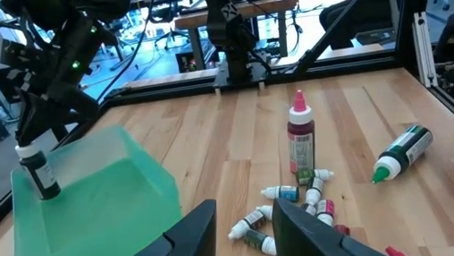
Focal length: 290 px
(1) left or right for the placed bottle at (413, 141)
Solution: Right
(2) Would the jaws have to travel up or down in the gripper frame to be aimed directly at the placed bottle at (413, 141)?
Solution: Down
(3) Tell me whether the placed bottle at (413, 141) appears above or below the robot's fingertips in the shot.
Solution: Above
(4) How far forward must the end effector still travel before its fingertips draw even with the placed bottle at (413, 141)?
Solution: 259 mm
